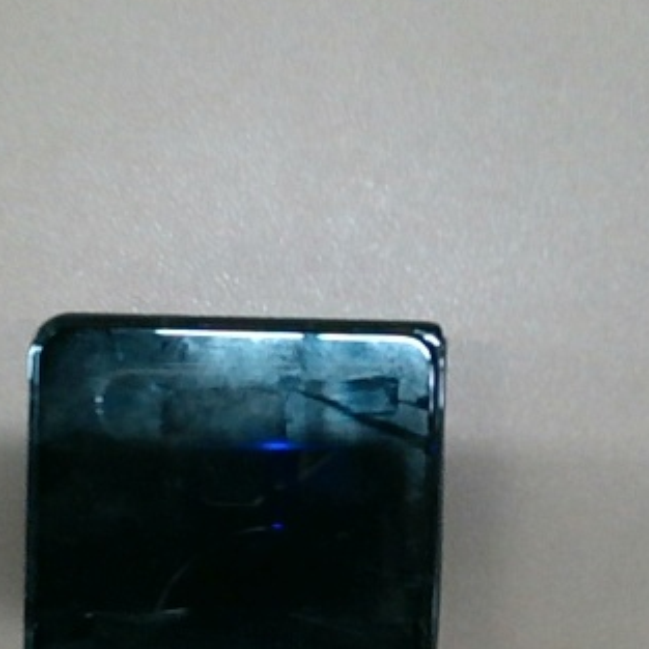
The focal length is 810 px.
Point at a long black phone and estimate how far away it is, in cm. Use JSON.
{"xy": [237, 473], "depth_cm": 13.0}
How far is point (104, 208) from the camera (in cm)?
14.6
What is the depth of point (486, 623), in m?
0.149
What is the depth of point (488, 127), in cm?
14.5
